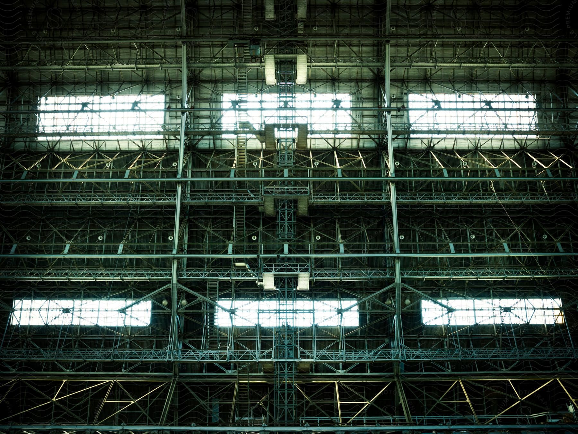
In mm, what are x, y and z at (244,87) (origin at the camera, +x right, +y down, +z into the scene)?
(-2442, -7047, 31000)

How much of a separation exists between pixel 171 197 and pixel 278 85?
788 centimetres

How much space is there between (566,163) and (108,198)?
2407 cm

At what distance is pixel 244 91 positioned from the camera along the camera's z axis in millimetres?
30625

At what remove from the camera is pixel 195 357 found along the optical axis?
85.5 ft

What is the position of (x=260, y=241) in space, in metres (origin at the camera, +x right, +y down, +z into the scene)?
(-1.43, 1.25, 29.00)

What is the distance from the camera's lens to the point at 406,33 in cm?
3073

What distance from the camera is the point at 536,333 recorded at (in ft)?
93.2

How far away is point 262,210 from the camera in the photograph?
2848 cm

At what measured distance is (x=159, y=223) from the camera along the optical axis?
29578 millimetres

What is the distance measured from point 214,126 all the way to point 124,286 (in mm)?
9283

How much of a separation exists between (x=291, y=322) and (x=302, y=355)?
6.12 ft

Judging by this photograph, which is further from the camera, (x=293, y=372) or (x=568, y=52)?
(x=568, y=52)

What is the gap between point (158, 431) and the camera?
78.5 feet

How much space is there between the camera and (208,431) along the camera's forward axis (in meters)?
24.4

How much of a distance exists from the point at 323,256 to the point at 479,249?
9.31 m

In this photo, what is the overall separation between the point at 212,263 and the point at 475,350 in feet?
43.7

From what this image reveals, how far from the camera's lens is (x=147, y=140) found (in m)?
30.6

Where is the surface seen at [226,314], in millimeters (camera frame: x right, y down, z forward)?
(-3129, 4882, 28484)

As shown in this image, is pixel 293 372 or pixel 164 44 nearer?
pixel 293 372
